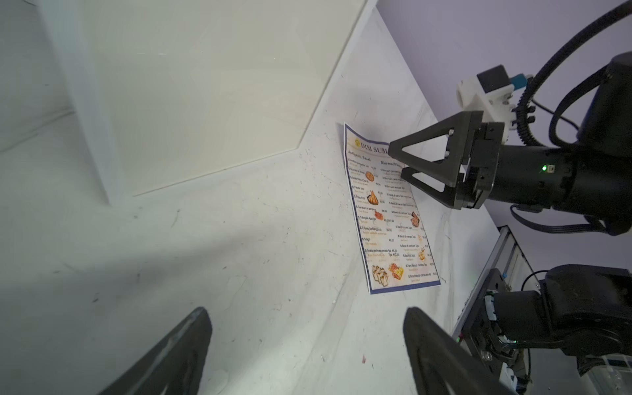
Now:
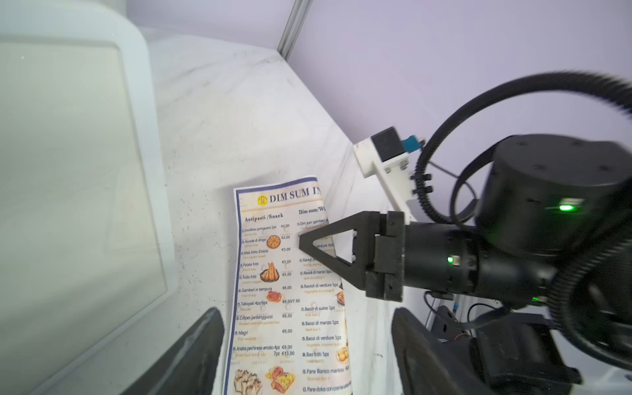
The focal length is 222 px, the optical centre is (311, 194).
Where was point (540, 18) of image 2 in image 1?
out of view
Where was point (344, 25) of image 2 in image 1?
out of view
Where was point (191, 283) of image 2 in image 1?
[307, 154]
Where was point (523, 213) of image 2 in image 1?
moved
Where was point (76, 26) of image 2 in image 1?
out of view
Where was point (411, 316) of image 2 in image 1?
on the gripper
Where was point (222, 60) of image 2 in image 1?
out of view
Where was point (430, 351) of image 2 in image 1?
on the gripper
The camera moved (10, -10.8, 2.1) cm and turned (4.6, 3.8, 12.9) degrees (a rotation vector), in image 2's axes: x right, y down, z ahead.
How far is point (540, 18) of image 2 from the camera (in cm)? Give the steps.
In image 1: out of view, so can't triangulate
Estimated depth ≈ 37.7 cm
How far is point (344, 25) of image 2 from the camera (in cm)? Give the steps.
In image 1: out of view, so can't triangulate
Estimated depth ≈ 58.5 cm
